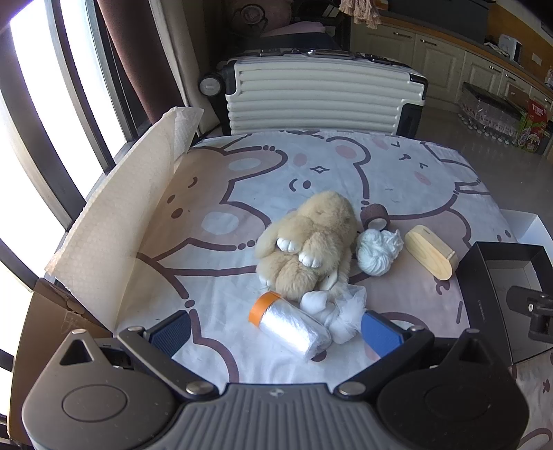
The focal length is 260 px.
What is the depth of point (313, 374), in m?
0.269
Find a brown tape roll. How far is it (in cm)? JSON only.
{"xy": [375, 216], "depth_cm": 35.3}
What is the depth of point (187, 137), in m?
0.517
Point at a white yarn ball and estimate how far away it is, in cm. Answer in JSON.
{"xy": [379, 249], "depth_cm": 32.0}
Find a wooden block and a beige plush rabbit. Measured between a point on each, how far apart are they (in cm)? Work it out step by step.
Wooden block: pixel (423, 244), depth ~ 32.6 cm
Beige plush rabbit: pixel (304, 252), depth ~ 29.8 cm
Difference in the image plane ~ 17.8 cm
Depth difference = 32.6 - 29.8 = 2.8 cm
Total distance = sqrt(difference in the image plane**2 + depth difference**2) = sqrt(17.8**2 + 2.8**2) = 18.0 cm
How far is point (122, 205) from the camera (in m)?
0.316
